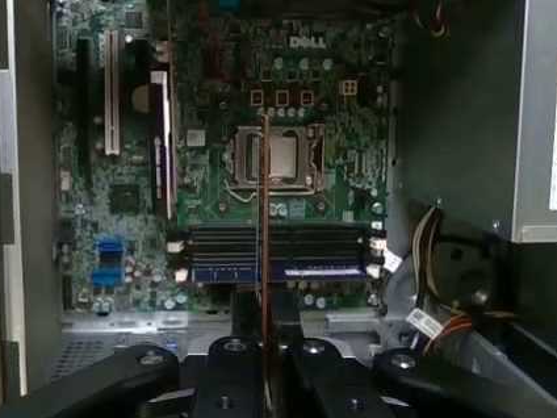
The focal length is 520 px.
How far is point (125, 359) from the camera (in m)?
0.108
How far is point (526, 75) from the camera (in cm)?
24.6
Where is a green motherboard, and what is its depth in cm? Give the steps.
Position in the image: (308, 74)
Endpoints: (57, 147), (386, 144)
Apparent size = sqrt((386 - 57)^2 + (147 - 144)^2) = 329 px
Actual size: about 24.4 cm
Depth = focal length * actual size / apparent size = 520 * 24.4 / 329 = 38.6 cm
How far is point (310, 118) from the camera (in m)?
0.385
